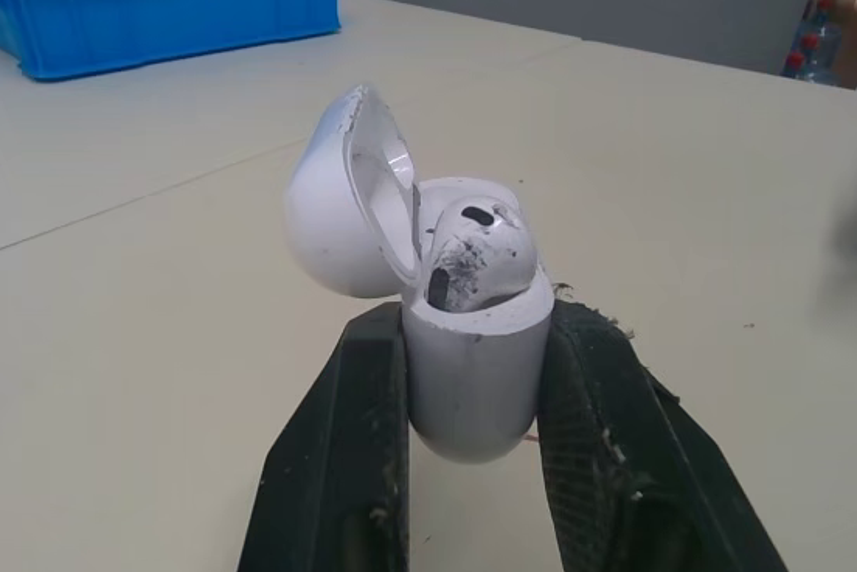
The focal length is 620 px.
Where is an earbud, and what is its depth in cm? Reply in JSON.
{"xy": [478, 263], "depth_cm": 7.6}
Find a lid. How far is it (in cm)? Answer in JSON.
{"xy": [390, 193], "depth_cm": 8.7}
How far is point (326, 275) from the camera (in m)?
0.081
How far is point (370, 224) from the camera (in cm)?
7.6
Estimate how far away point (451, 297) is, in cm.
7.7
